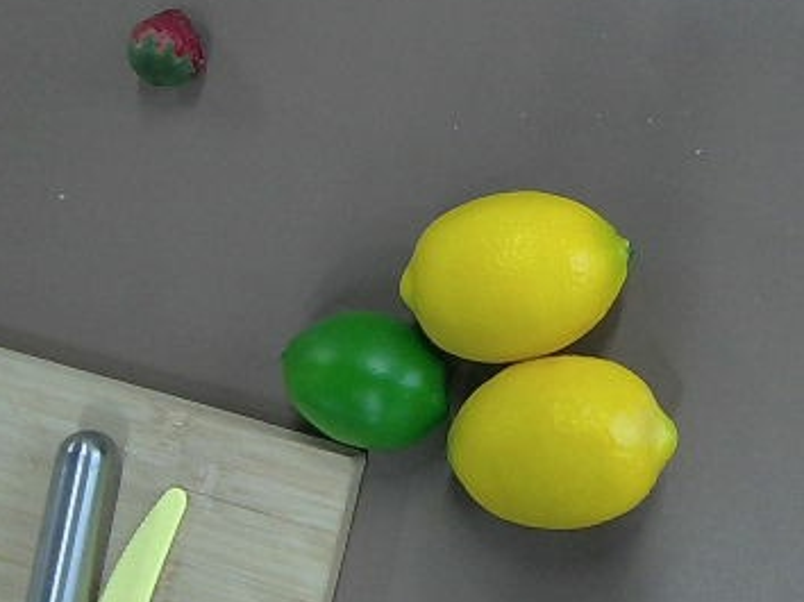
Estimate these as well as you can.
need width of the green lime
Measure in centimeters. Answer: ~6.4 centimetres
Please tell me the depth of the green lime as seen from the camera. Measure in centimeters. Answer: ~41.2 centimetres
